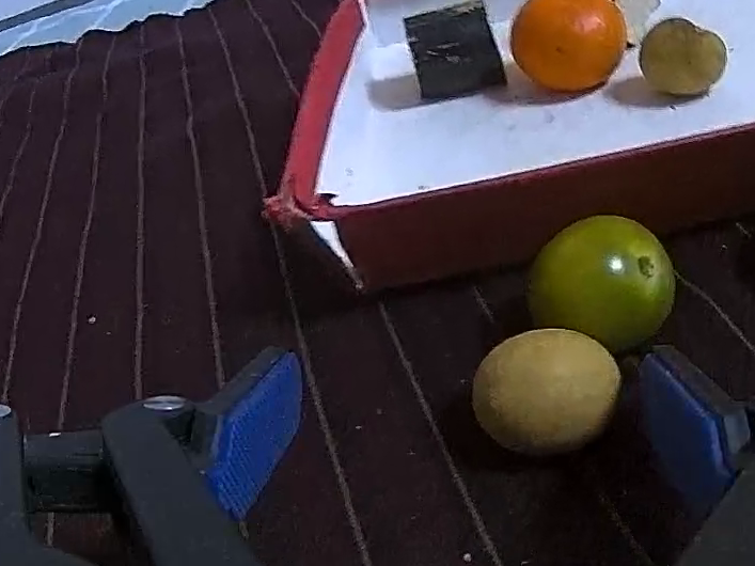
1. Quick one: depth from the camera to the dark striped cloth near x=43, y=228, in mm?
That's 300 mm.
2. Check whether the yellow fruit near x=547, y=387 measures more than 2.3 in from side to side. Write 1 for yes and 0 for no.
0
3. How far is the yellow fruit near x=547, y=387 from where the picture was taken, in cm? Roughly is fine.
I'd estimate 16 cm.
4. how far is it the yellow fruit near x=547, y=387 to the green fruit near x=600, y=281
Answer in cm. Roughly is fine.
It comes to 3 cm.
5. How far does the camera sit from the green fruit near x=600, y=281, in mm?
Close to 174 mm.
